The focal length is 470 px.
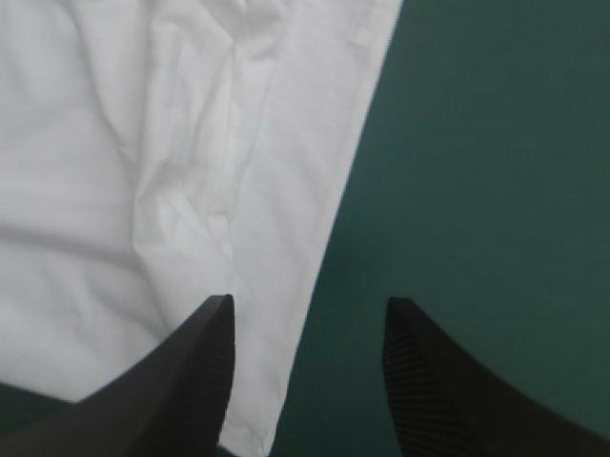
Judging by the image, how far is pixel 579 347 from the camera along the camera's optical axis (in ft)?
0.859

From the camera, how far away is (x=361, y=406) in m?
0.263

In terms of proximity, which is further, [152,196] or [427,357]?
[152,196]

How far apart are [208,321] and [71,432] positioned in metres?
0.039

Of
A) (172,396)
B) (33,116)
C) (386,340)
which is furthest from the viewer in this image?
(33,116)

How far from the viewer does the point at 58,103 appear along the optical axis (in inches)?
10.12

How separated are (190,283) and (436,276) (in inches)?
5.35

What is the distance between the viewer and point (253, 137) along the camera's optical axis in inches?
10.19

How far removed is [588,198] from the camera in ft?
0.854

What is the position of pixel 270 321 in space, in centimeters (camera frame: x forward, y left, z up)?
(26.1, 1.9, -6.4)

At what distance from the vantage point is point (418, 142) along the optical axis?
259 mm

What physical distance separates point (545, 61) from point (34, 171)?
0.284 meters

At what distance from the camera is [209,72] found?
257mm

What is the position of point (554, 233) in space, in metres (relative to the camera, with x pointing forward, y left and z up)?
(0.261, -0.137, -0.015)

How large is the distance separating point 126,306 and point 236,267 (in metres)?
0.064

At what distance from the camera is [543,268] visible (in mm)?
261

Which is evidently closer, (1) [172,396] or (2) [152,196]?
(1) [172,396]

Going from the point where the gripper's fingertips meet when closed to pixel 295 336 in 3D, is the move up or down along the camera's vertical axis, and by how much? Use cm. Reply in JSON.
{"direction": "down", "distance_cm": 4.0}

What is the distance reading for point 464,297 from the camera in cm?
26.2

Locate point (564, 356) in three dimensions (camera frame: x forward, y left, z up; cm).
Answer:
(26.2, -14.4, -8.3)

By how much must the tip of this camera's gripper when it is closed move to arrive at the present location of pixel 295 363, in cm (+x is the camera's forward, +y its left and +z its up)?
(14.0, 0.6, -5.5)

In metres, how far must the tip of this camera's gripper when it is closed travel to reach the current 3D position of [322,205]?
0.142

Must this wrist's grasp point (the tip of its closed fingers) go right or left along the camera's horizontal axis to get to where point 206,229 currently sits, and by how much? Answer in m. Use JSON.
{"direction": "left", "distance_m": 0.055}

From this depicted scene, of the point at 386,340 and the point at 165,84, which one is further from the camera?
the point at 165,84

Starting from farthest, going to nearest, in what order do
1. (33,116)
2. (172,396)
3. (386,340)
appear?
(33,116)
(386,340)
(172,396)

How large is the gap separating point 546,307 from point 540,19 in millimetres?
158

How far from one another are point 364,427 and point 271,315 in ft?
0.265
